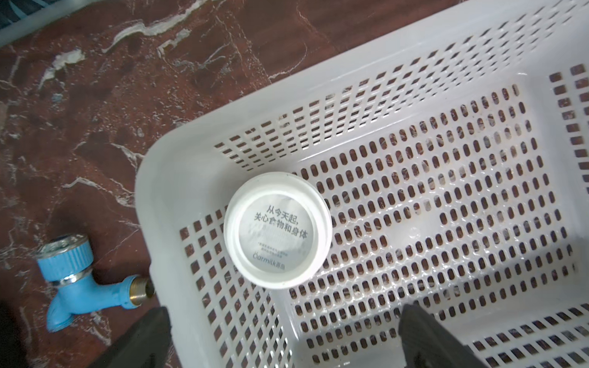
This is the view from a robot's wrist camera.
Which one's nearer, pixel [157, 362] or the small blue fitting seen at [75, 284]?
pixel [157, 362]

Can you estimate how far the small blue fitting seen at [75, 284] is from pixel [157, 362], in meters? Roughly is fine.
0.21 m

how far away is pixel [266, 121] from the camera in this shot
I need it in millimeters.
149 mm

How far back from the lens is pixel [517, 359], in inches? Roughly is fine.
9 in

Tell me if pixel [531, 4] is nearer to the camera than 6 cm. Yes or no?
no

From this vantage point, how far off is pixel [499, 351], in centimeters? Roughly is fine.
23 cm

